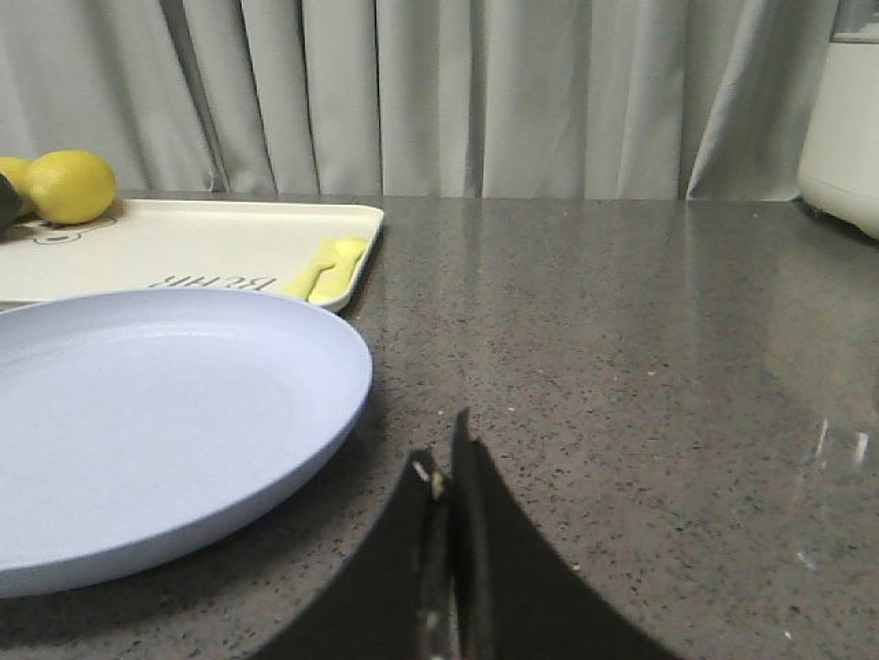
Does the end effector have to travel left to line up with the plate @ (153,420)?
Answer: Yep
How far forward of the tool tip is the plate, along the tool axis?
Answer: Something like 18.1 centimetres.
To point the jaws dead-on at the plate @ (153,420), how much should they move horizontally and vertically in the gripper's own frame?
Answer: It's 13.6 centimetres left and 8.7 centimetres down.
